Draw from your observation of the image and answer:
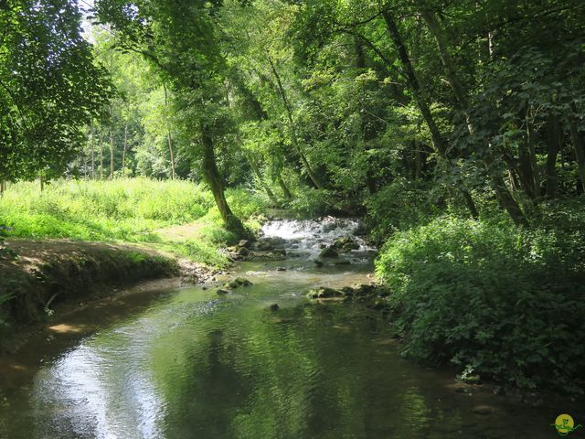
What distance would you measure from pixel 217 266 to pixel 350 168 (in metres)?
6.97

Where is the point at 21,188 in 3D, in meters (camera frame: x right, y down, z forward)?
(-11.86, -1.34, 18.66)

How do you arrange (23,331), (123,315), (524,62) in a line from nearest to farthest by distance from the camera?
(524,62), (23,331), (123,315)

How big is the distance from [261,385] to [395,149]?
11683 mm

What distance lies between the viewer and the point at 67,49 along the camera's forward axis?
7.30 meters

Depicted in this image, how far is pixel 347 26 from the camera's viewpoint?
846 cm

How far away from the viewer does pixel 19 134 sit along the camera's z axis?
310 inches

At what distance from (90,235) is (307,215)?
39.3 feet

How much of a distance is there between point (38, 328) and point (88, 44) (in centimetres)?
553

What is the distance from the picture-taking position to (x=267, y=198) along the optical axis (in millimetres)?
27250

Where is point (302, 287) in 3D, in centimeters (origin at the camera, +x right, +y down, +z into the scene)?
(27, 195, 1218)

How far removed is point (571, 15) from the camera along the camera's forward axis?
5.74 metres

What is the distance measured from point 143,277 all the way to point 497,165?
10.4 metres

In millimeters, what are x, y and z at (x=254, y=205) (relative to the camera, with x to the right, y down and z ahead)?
(-2323, -868, 26109)

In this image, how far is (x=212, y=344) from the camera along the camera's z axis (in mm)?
7910

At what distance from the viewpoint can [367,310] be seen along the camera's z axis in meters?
9.59

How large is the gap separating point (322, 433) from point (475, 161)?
4179 millimetres

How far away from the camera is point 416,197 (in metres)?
14.7

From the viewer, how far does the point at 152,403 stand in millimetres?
5668

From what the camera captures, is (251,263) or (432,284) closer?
(432,284)

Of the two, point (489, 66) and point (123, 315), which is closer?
point (489, 66)

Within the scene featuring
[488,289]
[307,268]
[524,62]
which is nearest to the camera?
[524,62]

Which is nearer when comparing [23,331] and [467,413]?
[467,413]
